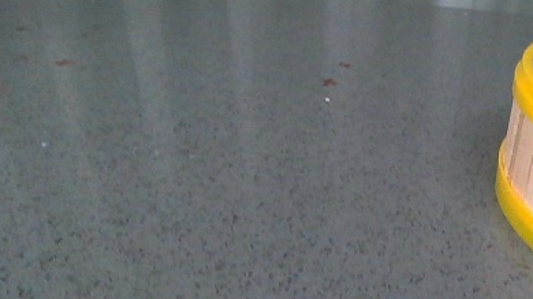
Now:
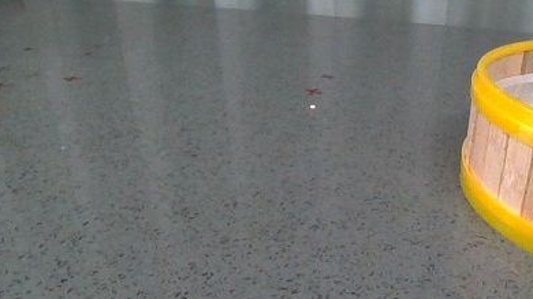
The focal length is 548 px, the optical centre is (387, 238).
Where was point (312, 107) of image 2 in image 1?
[326, 100]
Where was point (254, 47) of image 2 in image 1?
[266, 30]
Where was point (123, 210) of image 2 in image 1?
[105, 224]
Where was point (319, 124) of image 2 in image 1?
[334, 121]
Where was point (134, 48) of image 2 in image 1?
[136, 30]
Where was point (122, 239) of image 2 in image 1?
[99, 262]
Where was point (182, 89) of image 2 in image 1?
[184, 77]
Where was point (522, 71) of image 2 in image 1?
out of view
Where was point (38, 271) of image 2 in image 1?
out of view
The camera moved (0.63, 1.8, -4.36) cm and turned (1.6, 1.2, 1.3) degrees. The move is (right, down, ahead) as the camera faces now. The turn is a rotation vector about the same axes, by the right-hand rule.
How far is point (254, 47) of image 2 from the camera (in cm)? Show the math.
Match in image 1: (266, 30)
Lens distortion: small
With the camera's turn undone = (266, 30) rotated by (-1.6, -1.2, -1.3) degrees = (251, 49)
Disparity in x = 251 − 254 = -3 px, too small to triangulate
Depth ≈ 61.7 cm
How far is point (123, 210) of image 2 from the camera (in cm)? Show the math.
Match in image 1: (105, 224)
Lens distortion: small
With the camera's turn undone = (105, 224) rotated by (-1.6, -1.2, -1.3) degrees = (90, 246)
Disparity in y = 246 − 210 = 36 px
Pixels from centre = 246 − 238 = 8 px
Depth = (focal length × move down − pixels from centre × move ahead) / disparity = (548 × 1.8 − 8 × (-4.36)) / 36 = (986.4 − (-34.88)) / 36 = 1021.28 / 36 = 28.4 cm
